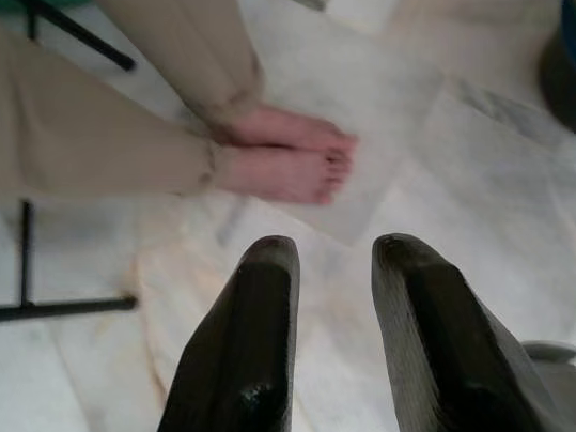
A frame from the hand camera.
pixel column 207, row 333 distance from viewpoint	6.6 centimetres
farthest of pixel column 224, row 26 and pixel column 522, row 257	pixel column 522, row 257
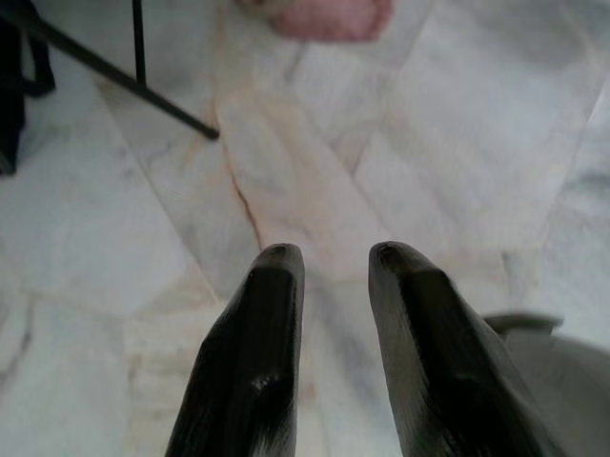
pixel column 354, row 211 distance from viewpoint	69.3 centimetres
farthest of pixel column 166, row 72 and pixel column 409, row 325	pixel column 166, row 72
